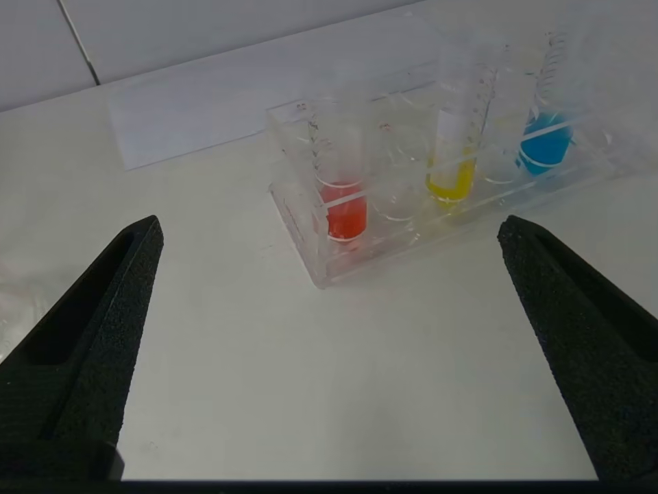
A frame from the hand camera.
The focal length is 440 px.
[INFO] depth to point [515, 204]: 13 inches
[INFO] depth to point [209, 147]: 13 inches
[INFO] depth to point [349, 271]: 11 inches
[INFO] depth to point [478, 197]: 13 inches
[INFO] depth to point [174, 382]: 10 inches
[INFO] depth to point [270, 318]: 11 inches
